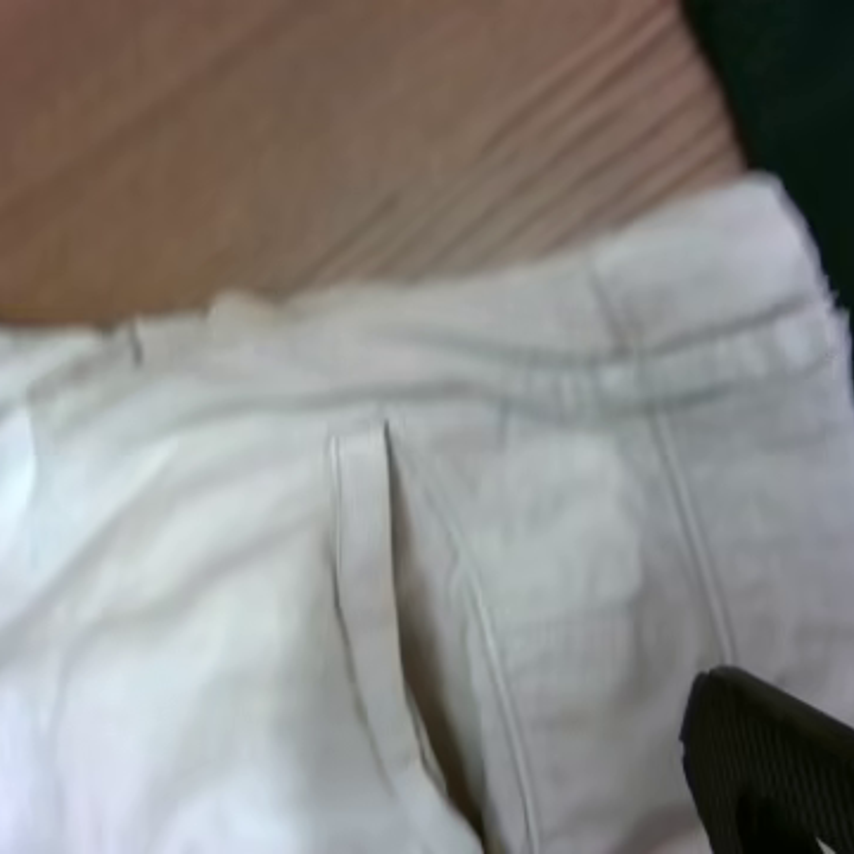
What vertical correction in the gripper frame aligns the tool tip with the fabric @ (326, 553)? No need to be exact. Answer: 8 cm down.
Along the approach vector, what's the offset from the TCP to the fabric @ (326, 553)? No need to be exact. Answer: Approximately 15 cm.
